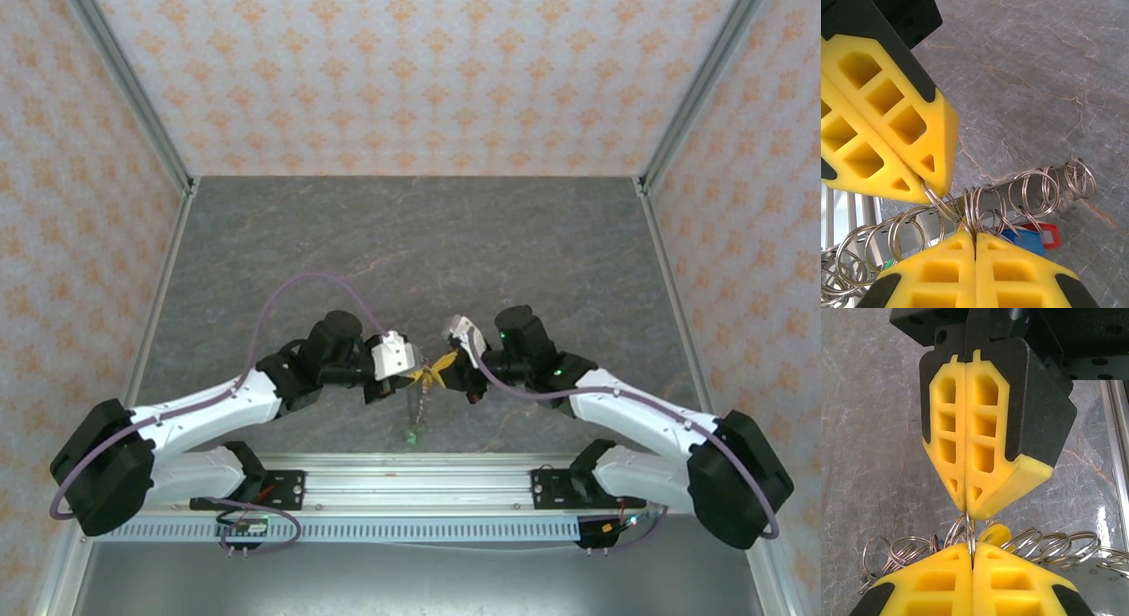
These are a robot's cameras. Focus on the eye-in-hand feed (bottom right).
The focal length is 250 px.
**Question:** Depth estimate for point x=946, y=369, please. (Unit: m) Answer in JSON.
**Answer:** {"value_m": 0.099}

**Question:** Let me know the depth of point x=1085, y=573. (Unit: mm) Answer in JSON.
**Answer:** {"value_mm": 200}

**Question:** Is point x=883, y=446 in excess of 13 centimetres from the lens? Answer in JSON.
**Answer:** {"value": true}

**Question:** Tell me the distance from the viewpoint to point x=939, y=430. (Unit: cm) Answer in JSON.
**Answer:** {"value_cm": 10.6}

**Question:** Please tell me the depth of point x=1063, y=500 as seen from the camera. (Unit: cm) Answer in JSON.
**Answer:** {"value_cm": 24.3}

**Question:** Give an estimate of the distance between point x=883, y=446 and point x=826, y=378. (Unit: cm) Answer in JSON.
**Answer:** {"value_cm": 19.4}

